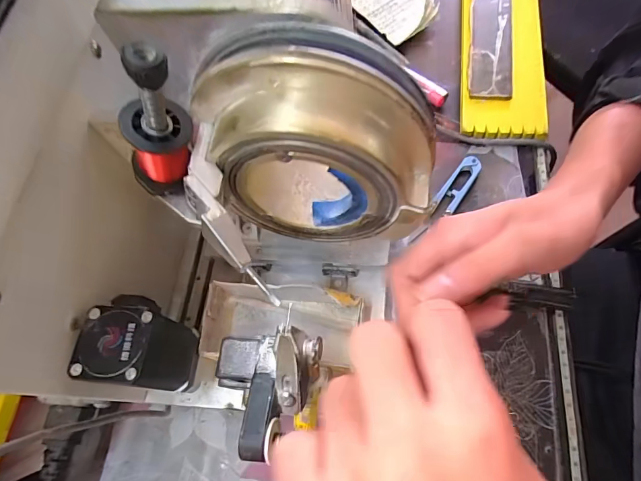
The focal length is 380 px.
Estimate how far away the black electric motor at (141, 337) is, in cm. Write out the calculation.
Opposite edges: (75, 342), (199, 342)
Real size: about 7.6 cm
Size in pixels = 199 - 75 = 124 px
Depth = focal length * real size / size in pixels = 380 * 7.6 / 124 = 23.3 cm
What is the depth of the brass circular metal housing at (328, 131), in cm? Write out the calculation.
Opposite edges: (190, 116), (435, 116)
Real size: about 11.9 cm
Size in pixels = 435 - 190 = 245 px
Depth = focal length * real size / size in pixels = 380 * 11.9 / 245 = 18.5 cm
